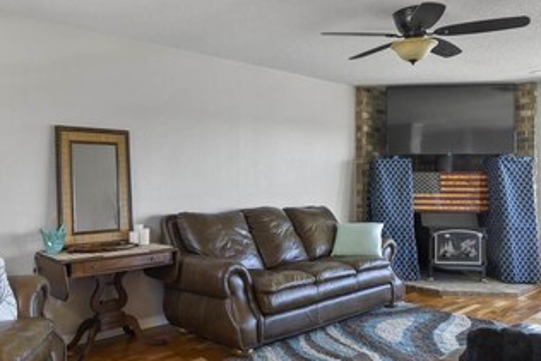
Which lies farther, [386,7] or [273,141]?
[273,141]

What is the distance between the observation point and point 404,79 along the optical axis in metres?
5.67

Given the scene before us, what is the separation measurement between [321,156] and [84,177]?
3.02 meters

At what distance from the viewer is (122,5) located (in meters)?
3.02

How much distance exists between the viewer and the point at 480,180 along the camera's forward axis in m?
6.15

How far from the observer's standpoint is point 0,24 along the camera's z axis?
9.93ft

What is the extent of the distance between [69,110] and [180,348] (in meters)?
1.98

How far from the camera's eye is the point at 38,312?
256 centimetres

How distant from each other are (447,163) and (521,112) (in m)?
1.04

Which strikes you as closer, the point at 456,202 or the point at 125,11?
the point at 125,11

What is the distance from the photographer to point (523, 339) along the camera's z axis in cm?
156

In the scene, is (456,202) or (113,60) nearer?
(113,60)

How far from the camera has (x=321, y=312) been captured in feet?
12.7

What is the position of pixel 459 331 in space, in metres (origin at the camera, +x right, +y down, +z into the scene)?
(1.46, 1.20, 4.10)

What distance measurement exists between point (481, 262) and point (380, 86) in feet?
7.81

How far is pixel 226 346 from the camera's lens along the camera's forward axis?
344 cm

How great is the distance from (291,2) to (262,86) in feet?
6.18

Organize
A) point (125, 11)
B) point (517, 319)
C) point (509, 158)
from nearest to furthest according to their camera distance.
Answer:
point (125, 11) < point (517, 319) < point (509, 158)

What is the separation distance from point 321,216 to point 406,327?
1.35m

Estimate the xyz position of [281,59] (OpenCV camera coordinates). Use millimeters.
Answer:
(76, -1182, 4596)

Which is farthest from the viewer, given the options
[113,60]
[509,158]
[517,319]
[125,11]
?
[509,158]

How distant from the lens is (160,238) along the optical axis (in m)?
3.96

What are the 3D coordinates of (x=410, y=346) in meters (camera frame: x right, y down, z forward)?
(0.98, 1.21, 3.69)
